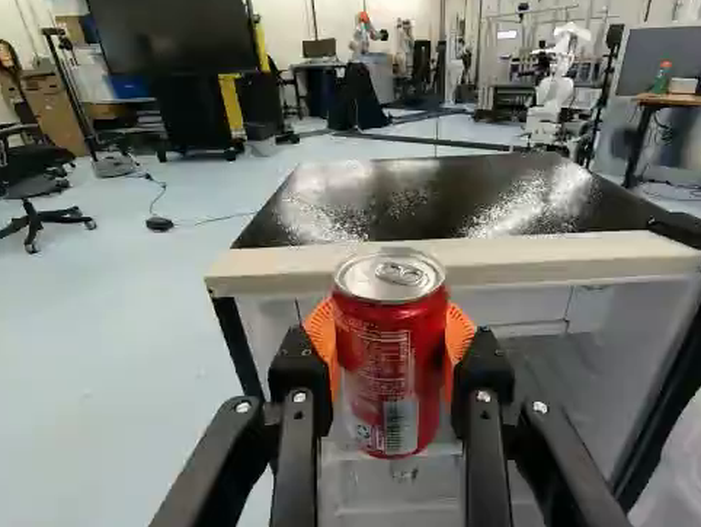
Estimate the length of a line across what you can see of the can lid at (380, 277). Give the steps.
Actual size ~ 5.5 cm
Edges: (335, 281), (443, 272)
Size in the image = sqrt((443 - 335)**2 + (281 - 272)**2) = 108 px
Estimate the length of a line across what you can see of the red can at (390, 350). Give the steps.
Actual size ~ 11.3 cm
Edges: (390, 251), (390, 457)
Size in the image = 457 - 251 = 206 px
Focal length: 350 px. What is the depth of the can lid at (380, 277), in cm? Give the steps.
Distance = focal length * actual size / size in the image = 350 * 5.5 / 108 = 17.8 cm
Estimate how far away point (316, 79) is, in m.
6.821
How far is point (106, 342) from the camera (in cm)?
136.2
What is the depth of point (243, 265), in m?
0.305
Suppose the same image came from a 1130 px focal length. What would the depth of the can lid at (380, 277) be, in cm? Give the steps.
Distance = focal length * actual size / size in the image = 1130 * 5.5 / 108 = 57.5 cm
